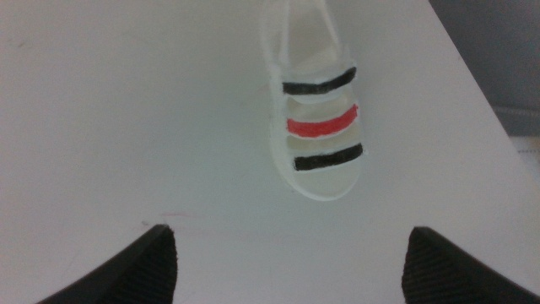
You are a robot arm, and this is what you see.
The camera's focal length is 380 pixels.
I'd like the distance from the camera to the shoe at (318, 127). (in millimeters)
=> It's 229 mm away.
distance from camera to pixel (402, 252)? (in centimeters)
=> Close to 25.4 cm.
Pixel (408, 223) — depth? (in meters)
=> I'd say 0.254 m.
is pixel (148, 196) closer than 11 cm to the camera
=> No
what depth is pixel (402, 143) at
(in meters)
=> 0.254 m, roughly.
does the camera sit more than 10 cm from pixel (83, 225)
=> Yes
